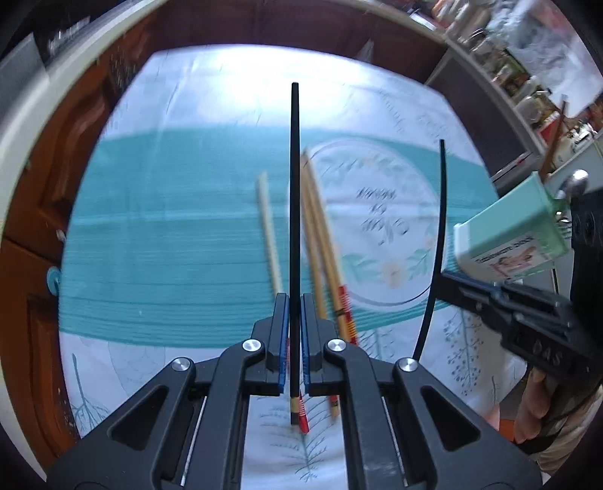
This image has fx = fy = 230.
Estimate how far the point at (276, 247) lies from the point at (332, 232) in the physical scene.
53 mm
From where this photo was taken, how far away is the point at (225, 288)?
170 mm
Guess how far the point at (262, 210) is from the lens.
200 mm
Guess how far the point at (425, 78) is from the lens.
731 mm
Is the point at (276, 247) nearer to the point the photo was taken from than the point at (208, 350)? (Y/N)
N
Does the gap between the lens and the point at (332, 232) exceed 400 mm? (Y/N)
N
